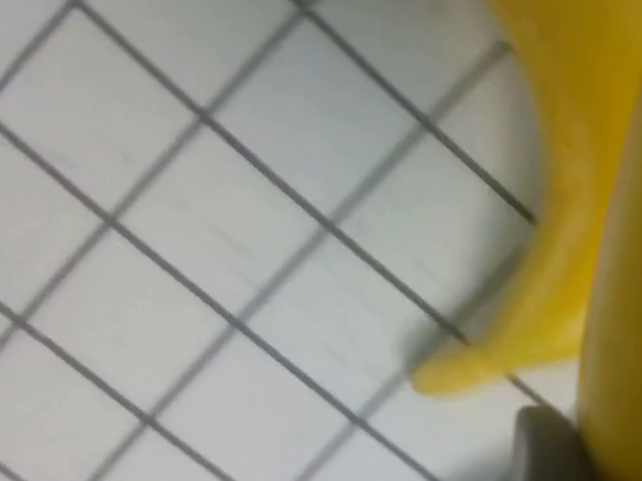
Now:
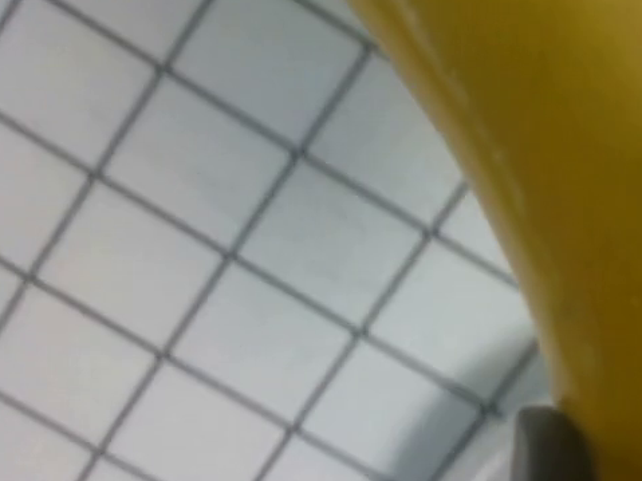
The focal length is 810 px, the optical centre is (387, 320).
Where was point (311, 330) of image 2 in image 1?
[308, 414]
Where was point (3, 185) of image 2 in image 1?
[6, 215]
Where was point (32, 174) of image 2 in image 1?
[40, 209]
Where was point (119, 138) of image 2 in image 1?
[140, 187]
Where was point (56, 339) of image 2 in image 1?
[37, 384]
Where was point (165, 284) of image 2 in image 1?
[163, 344]
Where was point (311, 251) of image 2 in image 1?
[322, 333]
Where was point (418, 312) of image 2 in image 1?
[422, 413]
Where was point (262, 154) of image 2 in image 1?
[287, 228]
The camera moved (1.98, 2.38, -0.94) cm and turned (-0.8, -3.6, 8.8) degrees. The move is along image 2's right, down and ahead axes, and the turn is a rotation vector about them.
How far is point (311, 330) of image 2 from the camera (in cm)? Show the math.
In image 1: (308, 414)
Lens distortion: small
Corrected for the turn = (308, 414) rotated by (0.8, 3.6, -8.8) degrees = (373, 409)
Disparity in y = 409 − 330 = 79 px
Pixels from centre = 409 − 320 = 89 px
Depth = (focal length × move down − pixels from centre × move ahead) ÷ disparity = (810 × 2.38 − 89 × (-0.94)) ÷ 79 = (1927.8 − (-83.66)) ÷ 79 = 2011.46 ÷ 79 = 25.5 cm
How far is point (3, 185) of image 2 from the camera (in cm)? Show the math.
In image 1: (6, 215)
Lens distortion: small
Corrected for the turn = (6, 215) rotated by (0.8, 3.6, -8.8) degrees = (54, 261)
Disparity in y = 261 − 185 = 76 px
Pixels from centre = 261 − 320 = -59 px
Depth = (focal length × move down − pixels from centre × move ahead) ÷ disparity = (810 × 2.38 − (-59) × (-0.94)) ÷ 76 = (1927.8 − 55.46) ÷ 76 = 1872.34 ÷ 76 = 24.6 cm
